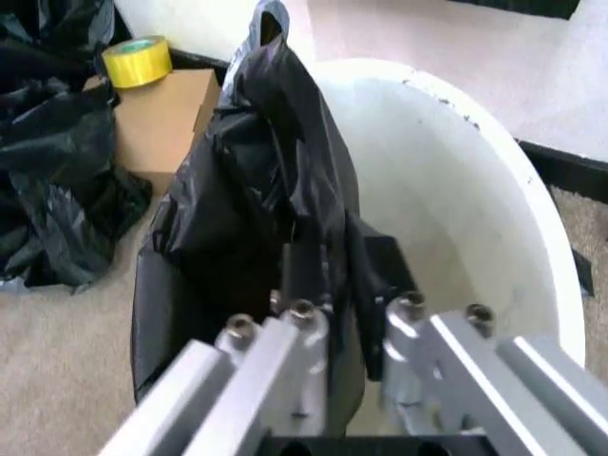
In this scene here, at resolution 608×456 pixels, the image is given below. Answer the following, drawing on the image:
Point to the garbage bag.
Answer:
(256, 190)

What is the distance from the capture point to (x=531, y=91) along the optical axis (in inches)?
15.23

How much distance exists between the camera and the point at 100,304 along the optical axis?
517 mm

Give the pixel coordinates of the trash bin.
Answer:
[494, 218]

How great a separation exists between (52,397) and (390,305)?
0.58 metres

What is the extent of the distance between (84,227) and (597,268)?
0.74m

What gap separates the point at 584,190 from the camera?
0.44m

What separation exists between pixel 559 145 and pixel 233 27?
52.4cm

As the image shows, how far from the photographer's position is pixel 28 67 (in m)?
0.59

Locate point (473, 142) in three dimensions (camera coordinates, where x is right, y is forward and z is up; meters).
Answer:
(0.119, 0.209, 0.045)

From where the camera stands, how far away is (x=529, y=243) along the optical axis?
186 millimetres

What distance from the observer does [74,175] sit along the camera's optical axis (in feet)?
1.63

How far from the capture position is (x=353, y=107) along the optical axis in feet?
0.82

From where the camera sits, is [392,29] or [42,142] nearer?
[392,29]

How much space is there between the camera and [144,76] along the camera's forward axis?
1.963 ft

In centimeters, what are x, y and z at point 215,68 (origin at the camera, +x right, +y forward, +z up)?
(-17.4, 63.1, 24.7)

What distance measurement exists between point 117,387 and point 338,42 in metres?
0.51

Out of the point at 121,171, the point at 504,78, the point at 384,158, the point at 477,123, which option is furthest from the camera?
the point at 121,171

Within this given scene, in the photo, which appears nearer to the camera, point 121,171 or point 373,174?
point 373,174
